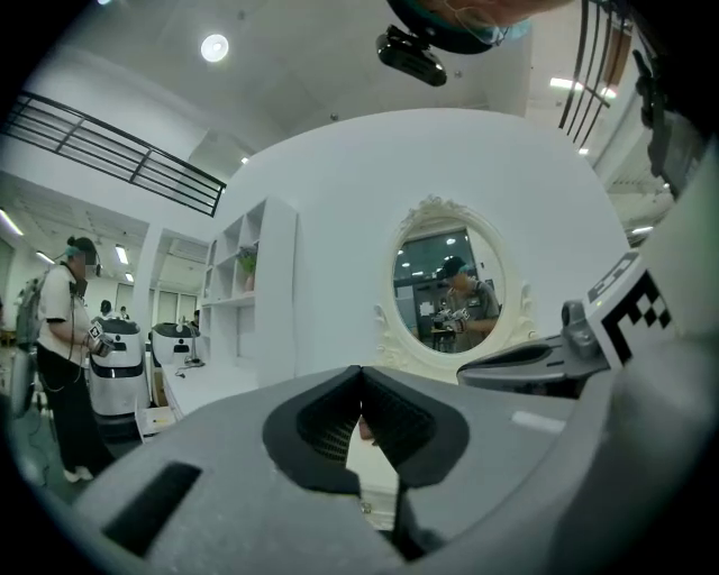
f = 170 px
Does the gap between the lens and the spot at (407, 235) exceed 0.4 m? (Y/N)
Y.
Does the gap between the lens and the spot at (221, 291) exceed 2 m? (Y/N)
N.
Does the gap between the lens and the spot at (494, 263) exceed 0.3 m? (Y/N)
Y.
Does the gap between the lens and the spot at (385, 229) exceed 2 m? (Y/N)
N.
Does the gap between the lens and the spot at (444, 253) exceed 0.5 m? (Y/N)
Y.
